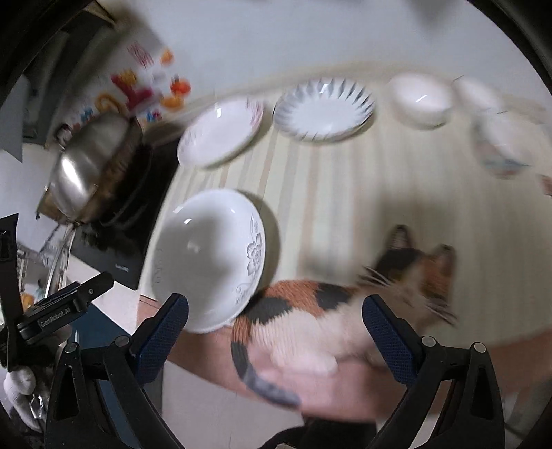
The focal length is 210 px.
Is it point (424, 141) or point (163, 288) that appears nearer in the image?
point (424, 141)

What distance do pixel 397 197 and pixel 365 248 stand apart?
0.080 meters

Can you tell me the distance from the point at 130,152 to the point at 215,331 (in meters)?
0.383

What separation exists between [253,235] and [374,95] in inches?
13.36

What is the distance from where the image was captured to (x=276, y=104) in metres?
0.380

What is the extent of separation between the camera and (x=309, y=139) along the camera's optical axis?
1.028 feet

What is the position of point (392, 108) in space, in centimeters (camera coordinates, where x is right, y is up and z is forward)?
(20.3, 22.1, 28.3)

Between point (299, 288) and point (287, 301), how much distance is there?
0.068 ft

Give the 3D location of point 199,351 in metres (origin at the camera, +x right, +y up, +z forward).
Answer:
(-0.104, -0.156, 0.247)

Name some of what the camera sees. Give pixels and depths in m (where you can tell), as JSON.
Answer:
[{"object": "pink-flowered plate", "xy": [221, 135], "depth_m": 0.402}, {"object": "striped tablecloth", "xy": [345, 193], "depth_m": 0.260}, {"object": "steel-lidded pot", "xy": [90, 162]}, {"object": "blue-rayed plate", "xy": [324, 111], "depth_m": 0.328}, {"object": "calico cat", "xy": [328, 311], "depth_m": 0.217}, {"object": "patterned bowl", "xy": [500, 149]}]

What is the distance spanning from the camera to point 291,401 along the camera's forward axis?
188 millimetres

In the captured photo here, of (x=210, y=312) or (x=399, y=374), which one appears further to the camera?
(x=210, y=312)

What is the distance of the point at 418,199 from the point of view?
0.222 metres

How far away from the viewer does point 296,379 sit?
197 mm

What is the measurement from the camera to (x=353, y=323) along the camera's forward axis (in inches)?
7.96

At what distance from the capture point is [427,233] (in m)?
0.204

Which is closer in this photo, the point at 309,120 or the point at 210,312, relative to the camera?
the point at 210,312

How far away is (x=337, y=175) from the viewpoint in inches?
10.76
